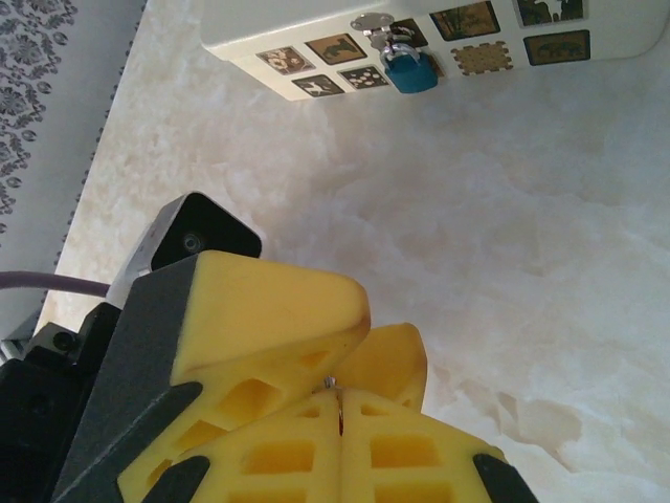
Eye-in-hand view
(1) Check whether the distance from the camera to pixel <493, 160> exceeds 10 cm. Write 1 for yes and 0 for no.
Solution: 1
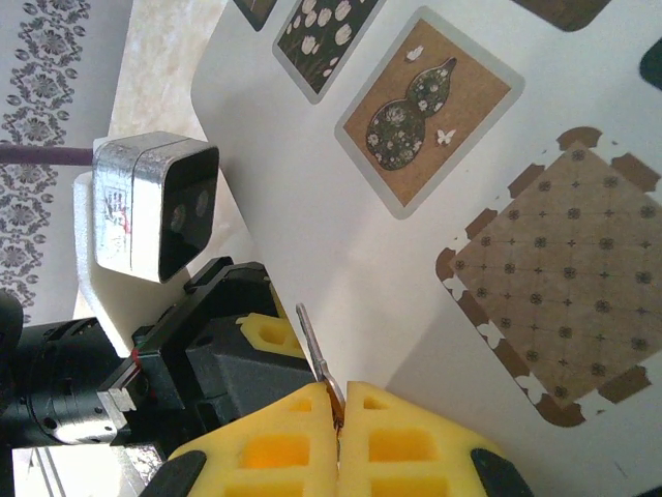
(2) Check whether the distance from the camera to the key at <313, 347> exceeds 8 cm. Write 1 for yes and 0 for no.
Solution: 1
